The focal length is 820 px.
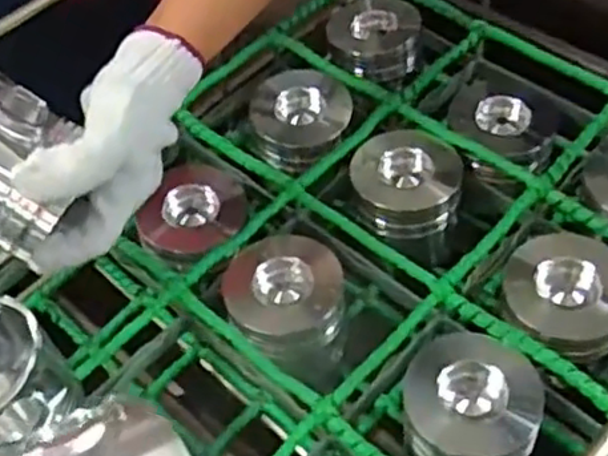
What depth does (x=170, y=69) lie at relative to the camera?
1.717 feet

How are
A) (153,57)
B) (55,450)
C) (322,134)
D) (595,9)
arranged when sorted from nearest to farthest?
(55,450) → (153,57) → (322,134) → (595,9)

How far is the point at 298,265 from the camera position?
638mm

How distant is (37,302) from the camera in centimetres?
73.8

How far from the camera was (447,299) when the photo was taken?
0.60 m

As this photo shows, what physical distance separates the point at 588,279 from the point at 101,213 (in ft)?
1.18

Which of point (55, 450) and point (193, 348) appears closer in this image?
point (55, 450)

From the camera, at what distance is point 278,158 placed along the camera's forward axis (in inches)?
30.00

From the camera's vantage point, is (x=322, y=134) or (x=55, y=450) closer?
(x=55, y=450)

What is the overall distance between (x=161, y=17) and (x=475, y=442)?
366 millimetres

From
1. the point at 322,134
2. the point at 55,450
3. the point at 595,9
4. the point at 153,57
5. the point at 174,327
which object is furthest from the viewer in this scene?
the point at 595,9

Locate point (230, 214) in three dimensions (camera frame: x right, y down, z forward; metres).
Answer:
(-0.061, -0.011, 0.684)

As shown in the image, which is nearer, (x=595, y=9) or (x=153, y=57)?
(x=153, y=57)

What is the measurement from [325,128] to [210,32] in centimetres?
21.5

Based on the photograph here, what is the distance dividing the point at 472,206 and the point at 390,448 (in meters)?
0.25

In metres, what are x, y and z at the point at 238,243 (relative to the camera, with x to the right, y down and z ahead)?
(-0.053, 0.013, 0.668)

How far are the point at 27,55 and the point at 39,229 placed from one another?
1.031 feet

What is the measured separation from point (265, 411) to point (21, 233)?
263 mm

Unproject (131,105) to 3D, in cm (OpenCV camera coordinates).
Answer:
(-10.6, -7.5, 49.9)

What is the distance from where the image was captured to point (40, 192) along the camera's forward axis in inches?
18.82

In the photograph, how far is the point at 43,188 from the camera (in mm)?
477

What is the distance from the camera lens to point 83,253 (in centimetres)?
54.8

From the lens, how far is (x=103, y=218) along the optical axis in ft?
1.75
